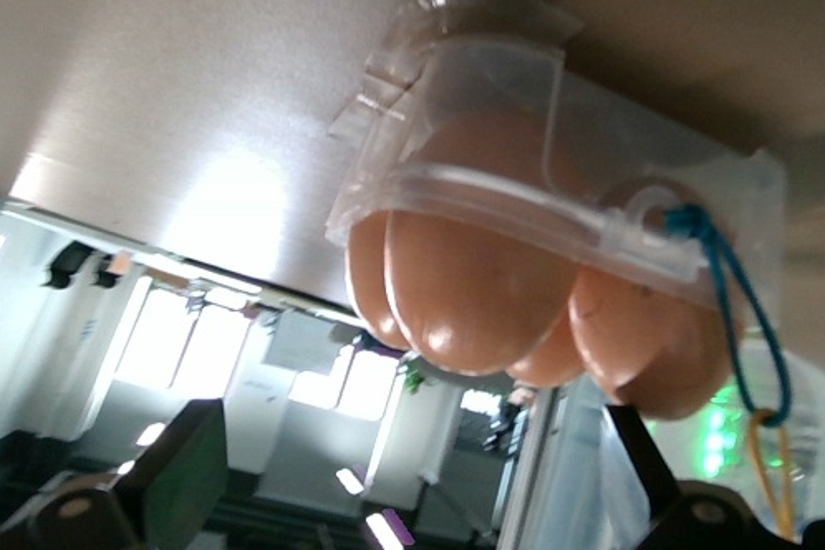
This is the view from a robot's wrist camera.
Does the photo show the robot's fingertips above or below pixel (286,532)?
The robot's fingertips appear above pixel (286,532) in the photo.
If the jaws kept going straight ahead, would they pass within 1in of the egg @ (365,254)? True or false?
false
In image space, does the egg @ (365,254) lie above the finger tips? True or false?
True.
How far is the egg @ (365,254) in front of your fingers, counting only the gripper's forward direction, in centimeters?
About 1.1cm, forward only.
